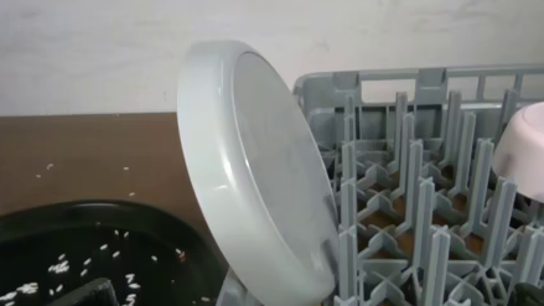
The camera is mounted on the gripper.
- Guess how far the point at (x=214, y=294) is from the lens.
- Roughly 32.2 cm
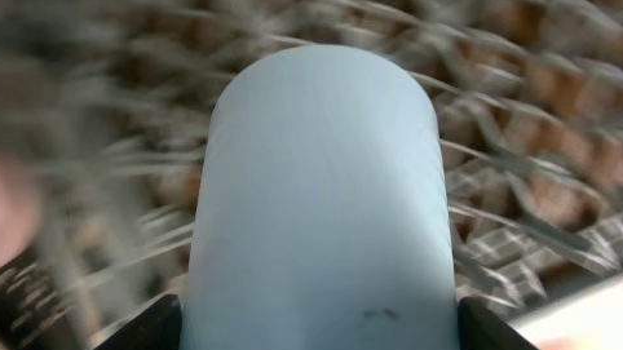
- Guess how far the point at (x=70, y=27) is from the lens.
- Roughly 33.3 cm
